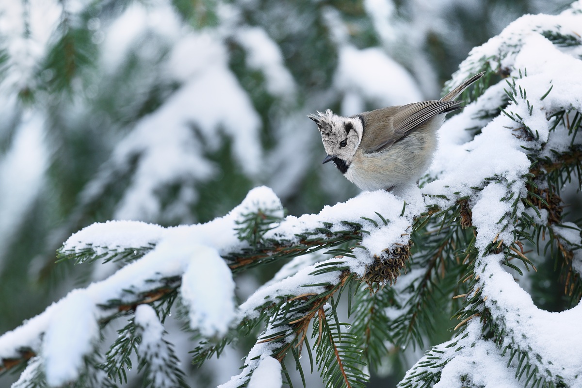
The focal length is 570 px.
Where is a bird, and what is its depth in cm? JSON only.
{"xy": [386, 139], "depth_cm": 34.7}
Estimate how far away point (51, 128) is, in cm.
43.3
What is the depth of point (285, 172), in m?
0.488
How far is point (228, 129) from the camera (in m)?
0.383
